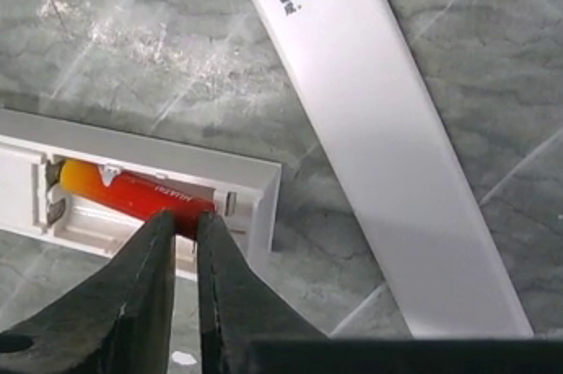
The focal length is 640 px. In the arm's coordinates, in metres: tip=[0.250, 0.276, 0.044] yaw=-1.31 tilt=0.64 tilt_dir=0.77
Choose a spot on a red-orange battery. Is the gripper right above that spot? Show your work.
Red-orange battery: at (134, 195)
Going straight down, the gripper lands at: (185, 227)
Error right in the image ~ -0.015 m
Error up in the image ~ 0.004 m
Image right, in the arm's axes = (cos(yaw), sin(yaw)) = (cos(-1.31), sin(-1.31)) = (0.258, -0.966)
Image up, in the arm's axes = (-sin(yaw), cos(yaw)) = (0.966, 0.258)
Move = error right * image right + error up * image up = -0.015 * (0.258, -0.966) + 0.004 * (0.966, 0.258) = (0.000, 0.016) m
New position = tip + move = (0.250, 0.276) + (0.000, 0.016) = (0.250, 0.292) m
Length of the move = sqrt(0.000**2 + 0.016**2) = 0.016 m
Lined up (within 0.02 m)? 0.016 < 0.02, so yes
